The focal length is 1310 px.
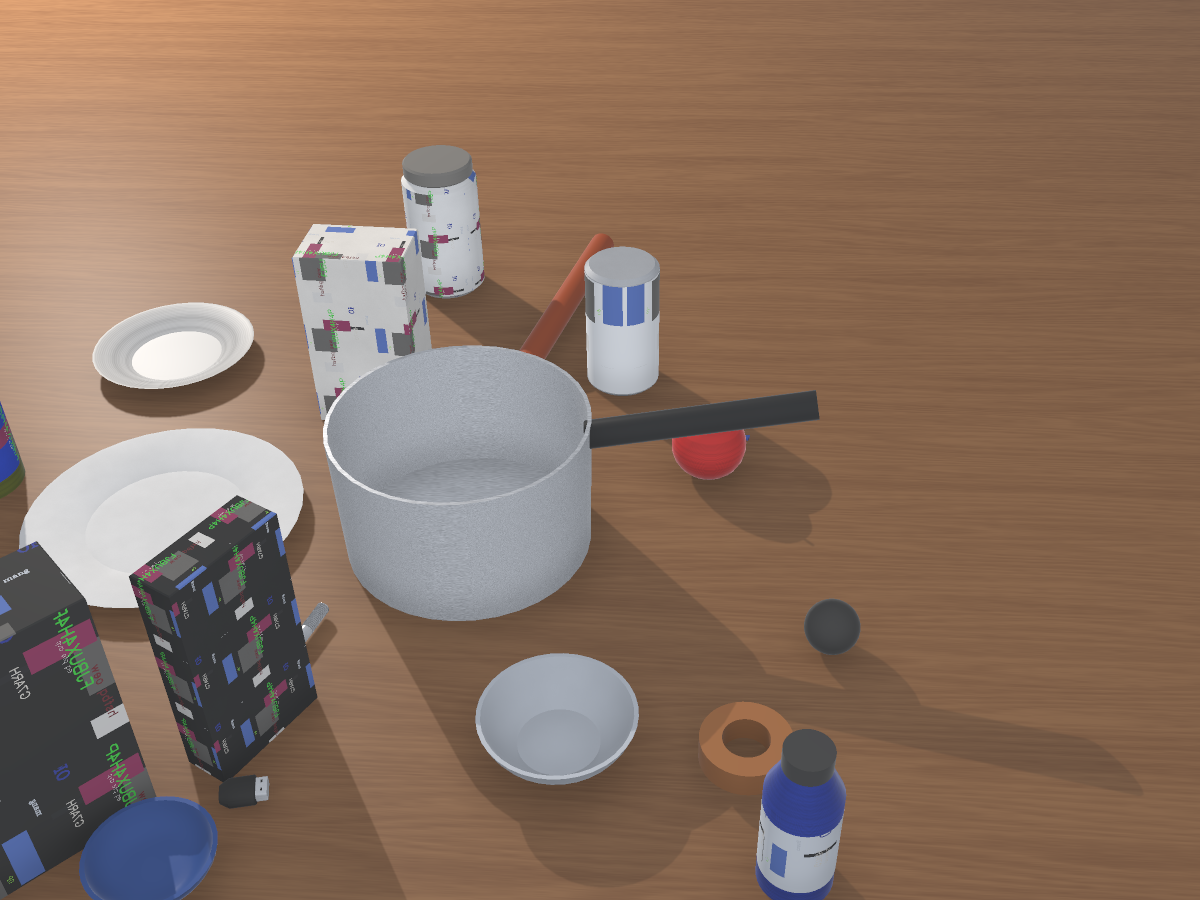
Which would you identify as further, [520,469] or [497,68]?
[497,68]

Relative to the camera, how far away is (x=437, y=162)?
1.270 m

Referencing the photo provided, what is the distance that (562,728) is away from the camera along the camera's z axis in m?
0.885

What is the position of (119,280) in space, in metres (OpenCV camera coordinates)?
(-0.505, -0.178, 1.377)

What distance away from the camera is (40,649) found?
72.8 centimetres

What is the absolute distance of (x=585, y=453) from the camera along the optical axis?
37.88 inches

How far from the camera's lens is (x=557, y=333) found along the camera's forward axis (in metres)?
1.252

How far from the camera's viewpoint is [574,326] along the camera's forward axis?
4.234ft

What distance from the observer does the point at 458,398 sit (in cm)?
108.3

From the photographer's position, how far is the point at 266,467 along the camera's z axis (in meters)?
1.103

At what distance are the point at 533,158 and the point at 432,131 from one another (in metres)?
0.156

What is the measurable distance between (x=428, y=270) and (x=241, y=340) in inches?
7.72

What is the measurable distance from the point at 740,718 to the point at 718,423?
0.215 meters

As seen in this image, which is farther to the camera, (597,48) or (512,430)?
(597,48)

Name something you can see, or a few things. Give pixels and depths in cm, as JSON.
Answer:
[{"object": "box", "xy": [227, 635], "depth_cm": 80.9}]

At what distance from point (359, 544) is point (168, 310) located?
0.464 m

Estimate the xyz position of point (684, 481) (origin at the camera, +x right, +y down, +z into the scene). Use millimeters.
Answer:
(71, 26, 1097)

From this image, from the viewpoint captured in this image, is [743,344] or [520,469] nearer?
[520,469]
